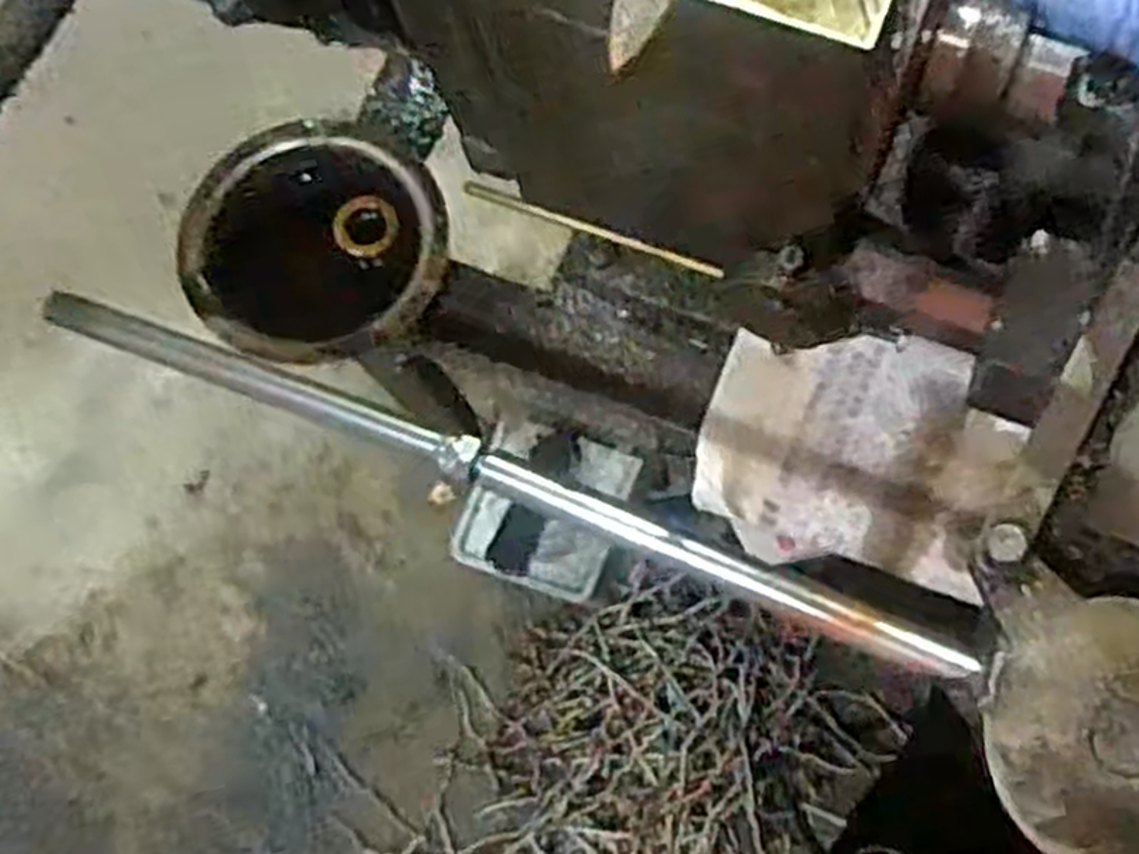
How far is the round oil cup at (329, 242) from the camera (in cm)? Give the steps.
Edges: (175, 253), (450, 253)
Physical size ≈ 14.6 cm
Size in the image = 450 - 175 = 275 px
Focal length ≈ 1120 px
Distance from the camera = focal length · physical size / size in the image = 1120 · 14.6 / 275 = 59.5 cm
